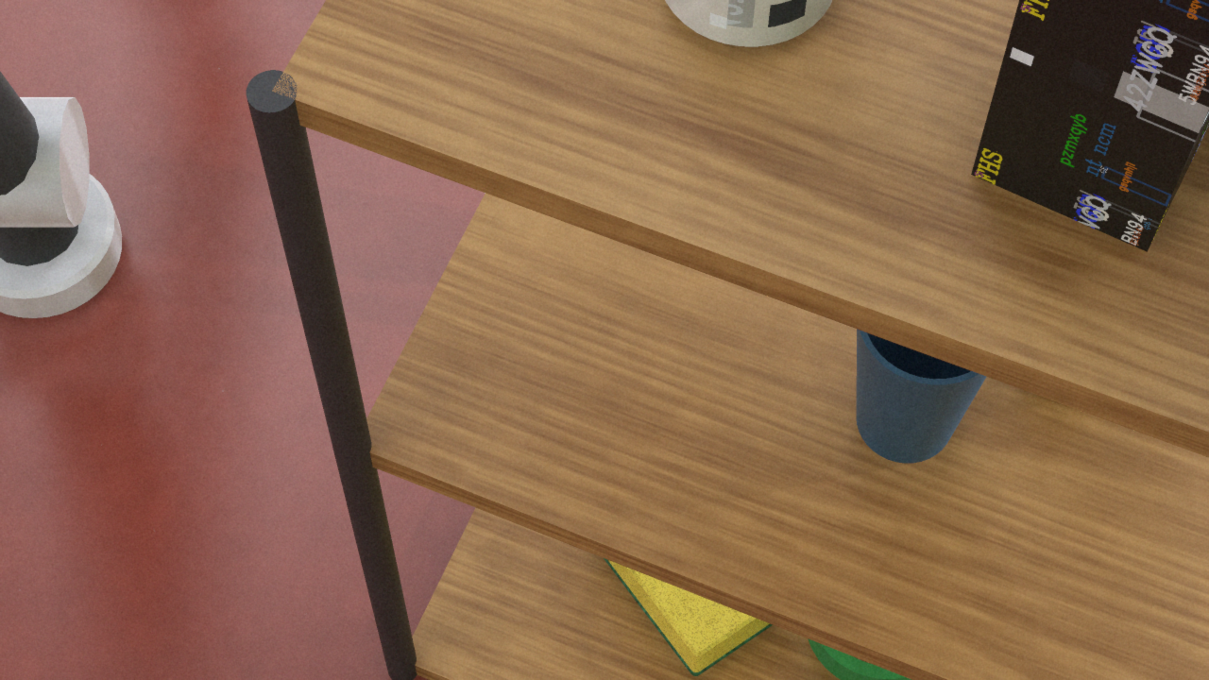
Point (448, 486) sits 109.6 cm from the camera.
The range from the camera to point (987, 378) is 112.0 cm.
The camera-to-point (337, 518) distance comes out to 143.6 cm.
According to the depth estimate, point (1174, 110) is 72.5 cm from the camera.
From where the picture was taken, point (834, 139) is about 82.0 cm away.
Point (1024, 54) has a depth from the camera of 74.0 cm.
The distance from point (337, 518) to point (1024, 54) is 79.0 cm.
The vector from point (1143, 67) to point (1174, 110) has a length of 2.1 cm.
